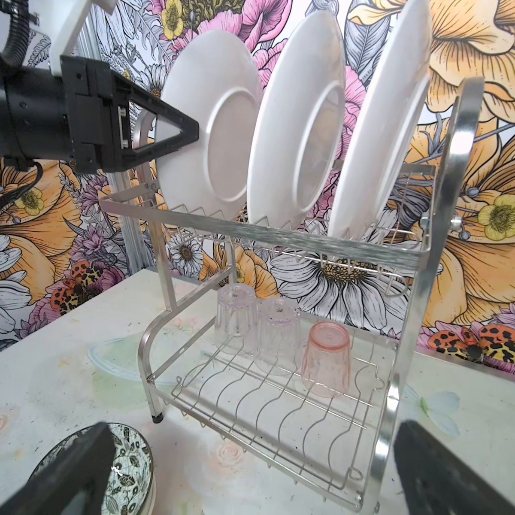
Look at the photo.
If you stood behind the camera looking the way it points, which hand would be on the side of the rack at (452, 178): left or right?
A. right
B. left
A
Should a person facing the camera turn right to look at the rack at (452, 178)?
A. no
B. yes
A
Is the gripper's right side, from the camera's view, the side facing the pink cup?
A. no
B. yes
B
